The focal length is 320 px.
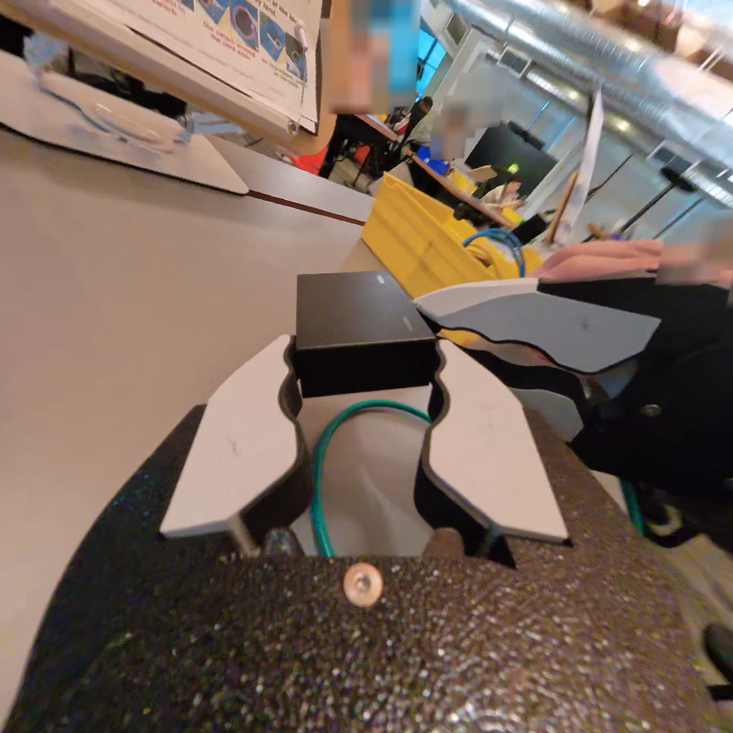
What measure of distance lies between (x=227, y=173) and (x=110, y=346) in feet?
1.134

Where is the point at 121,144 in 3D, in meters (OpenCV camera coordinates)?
(-0.250, -0.226, 0.322)

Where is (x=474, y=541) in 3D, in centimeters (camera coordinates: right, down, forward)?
(2.3, 3.6, 6.5)

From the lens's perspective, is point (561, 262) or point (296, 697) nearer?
point (296, 697)

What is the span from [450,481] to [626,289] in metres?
0.095

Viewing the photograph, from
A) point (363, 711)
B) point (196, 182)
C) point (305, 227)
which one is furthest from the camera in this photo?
point (305, 227)

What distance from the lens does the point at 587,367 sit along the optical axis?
0.126 meters

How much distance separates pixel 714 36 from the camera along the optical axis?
3.090m

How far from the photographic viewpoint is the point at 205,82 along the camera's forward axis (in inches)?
10.26

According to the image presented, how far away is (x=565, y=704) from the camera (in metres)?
0.038

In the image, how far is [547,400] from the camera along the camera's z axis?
143 mm

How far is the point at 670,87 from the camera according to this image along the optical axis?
401.6 cm

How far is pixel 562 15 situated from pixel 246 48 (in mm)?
6740

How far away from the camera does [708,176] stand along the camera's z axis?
15.486 ft

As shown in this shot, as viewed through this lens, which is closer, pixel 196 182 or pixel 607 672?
pixel 607 672

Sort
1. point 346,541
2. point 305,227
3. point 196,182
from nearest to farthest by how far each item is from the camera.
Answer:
point 346,541
point 196,182
point 305,227

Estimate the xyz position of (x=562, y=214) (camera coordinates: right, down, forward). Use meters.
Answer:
(0.637, -0.495, 1.030)

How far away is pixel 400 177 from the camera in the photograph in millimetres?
3241

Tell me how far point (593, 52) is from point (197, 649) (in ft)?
22.983

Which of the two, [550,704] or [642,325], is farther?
[642,325]

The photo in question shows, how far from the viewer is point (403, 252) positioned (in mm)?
474

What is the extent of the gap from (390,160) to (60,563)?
180.20 inches

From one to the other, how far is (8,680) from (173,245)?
27.1cm
